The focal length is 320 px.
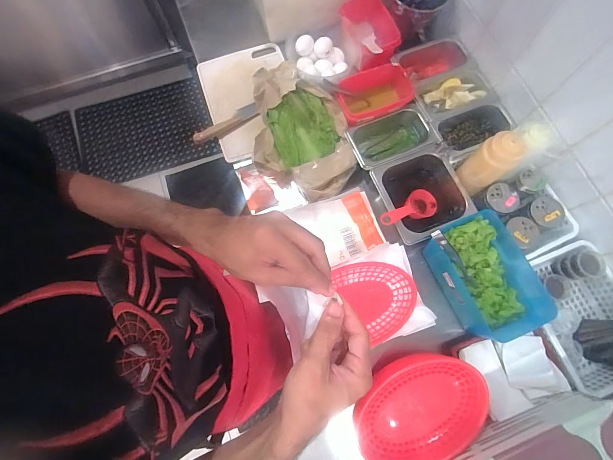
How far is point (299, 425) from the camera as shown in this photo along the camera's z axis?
294 millimetres

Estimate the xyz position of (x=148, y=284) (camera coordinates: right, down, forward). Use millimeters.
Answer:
(-164, 57, 328)

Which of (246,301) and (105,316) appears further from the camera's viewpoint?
(246,301)

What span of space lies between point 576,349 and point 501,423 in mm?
253

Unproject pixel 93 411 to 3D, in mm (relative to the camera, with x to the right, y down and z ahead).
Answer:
(-157, 134, 233)

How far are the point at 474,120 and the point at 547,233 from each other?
0.948 feet

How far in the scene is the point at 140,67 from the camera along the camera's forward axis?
5.401ft

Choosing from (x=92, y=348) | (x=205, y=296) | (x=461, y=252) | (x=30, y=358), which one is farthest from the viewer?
(x=461, y=252)

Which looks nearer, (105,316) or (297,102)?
(105,316)

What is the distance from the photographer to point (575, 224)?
0.622m

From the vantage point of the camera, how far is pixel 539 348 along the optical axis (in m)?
0.576

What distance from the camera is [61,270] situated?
0.241 m

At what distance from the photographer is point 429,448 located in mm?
499

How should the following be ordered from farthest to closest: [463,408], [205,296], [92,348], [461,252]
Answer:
[461,252], [463,408], [205,296], [92,348]

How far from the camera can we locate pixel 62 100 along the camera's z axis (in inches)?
66.28

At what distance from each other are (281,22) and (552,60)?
0.569 metres

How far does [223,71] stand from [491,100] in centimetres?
63.2

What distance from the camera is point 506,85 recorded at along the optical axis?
0.664m

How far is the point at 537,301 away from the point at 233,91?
2.580ft

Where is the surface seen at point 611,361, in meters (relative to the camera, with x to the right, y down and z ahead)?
(0.568, 0.244, 0.588)

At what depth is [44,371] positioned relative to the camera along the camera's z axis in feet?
0.716

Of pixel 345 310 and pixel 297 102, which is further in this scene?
pixel 297 102

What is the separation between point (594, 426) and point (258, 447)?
0.469 metres
